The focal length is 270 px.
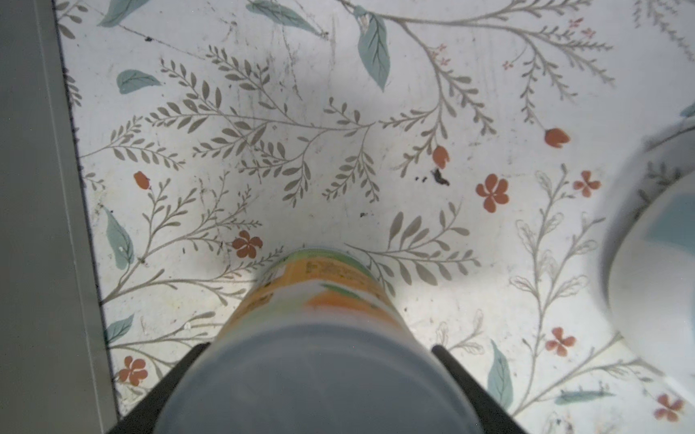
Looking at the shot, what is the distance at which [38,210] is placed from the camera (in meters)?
0.11

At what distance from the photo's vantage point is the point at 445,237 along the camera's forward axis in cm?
14.6

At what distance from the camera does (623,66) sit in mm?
146

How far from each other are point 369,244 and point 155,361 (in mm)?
128

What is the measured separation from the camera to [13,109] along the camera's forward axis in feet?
0.33

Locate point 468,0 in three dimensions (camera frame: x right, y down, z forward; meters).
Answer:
(0.059, -0.101, 0.138)

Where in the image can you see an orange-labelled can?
(320,292)

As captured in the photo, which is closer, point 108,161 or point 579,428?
point 108,161

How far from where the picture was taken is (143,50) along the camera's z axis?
127 mm

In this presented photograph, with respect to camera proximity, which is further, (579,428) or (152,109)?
(579,428)

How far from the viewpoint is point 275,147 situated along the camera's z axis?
0.446 ft

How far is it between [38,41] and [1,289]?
0.11m

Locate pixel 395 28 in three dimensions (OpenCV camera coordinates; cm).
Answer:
(2.3, -8.9, 13.6)

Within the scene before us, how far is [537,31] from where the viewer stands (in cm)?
14.1

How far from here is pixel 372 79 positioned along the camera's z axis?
0.450 ft

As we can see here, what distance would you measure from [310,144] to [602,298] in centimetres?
16.4

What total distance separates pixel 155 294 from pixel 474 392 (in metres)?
0.15
